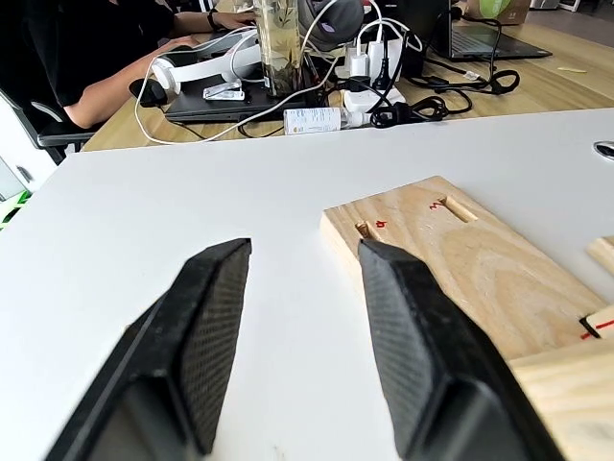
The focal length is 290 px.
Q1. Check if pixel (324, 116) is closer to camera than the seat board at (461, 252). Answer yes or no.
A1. no

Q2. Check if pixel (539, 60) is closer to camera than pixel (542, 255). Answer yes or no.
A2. no

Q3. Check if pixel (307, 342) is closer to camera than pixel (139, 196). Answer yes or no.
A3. yes

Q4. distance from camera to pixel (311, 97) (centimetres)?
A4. 52.9

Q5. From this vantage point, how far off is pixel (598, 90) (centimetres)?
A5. 56.0

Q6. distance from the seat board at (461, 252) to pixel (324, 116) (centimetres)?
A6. 30.4

